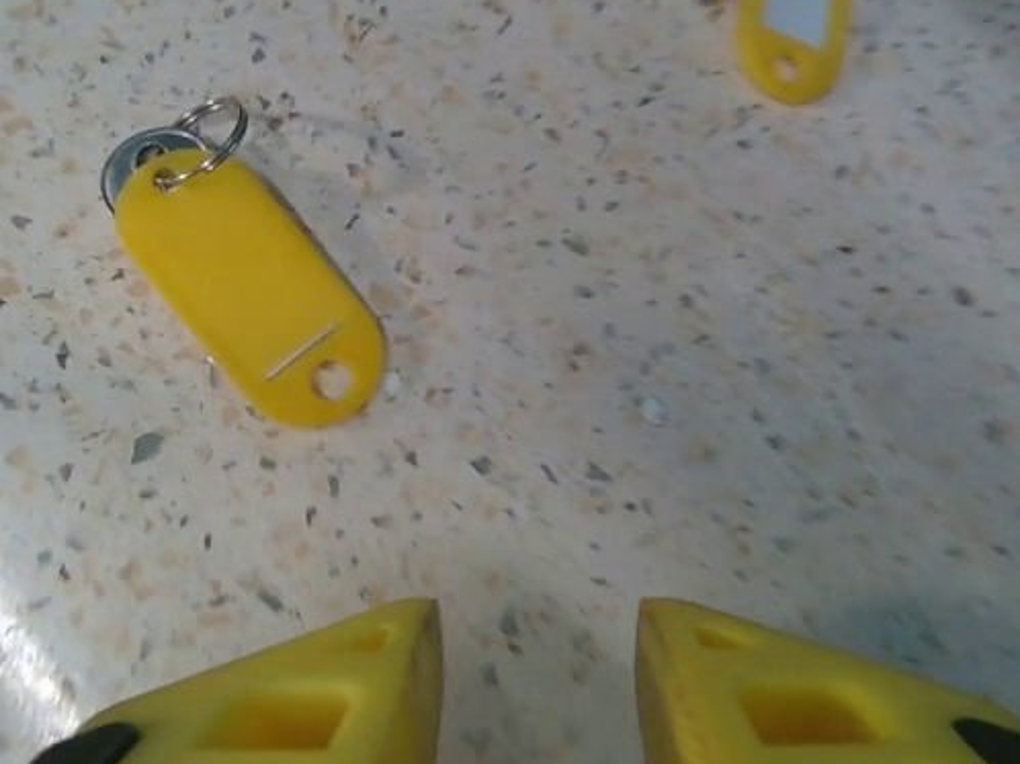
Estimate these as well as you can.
Judging by the image, how wide do you think the yellow tag is? Measure in inches.
Answer: 0.9 inches
So how long's the yellow tag? Measure in inches.
Answer: 1.9 inches
